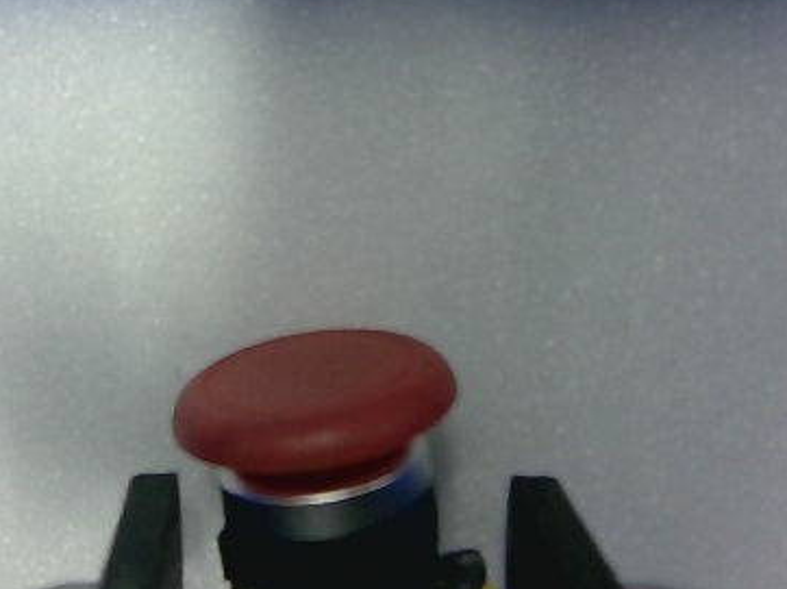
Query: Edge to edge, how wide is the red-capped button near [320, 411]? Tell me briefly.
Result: The real-world width of the red-capped button near [320, 411] is close to 3.7cm.
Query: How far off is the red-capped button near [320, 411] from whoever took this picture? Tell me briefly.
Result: The red-capped button near [320, 411] is at a depth of 12.7cm.
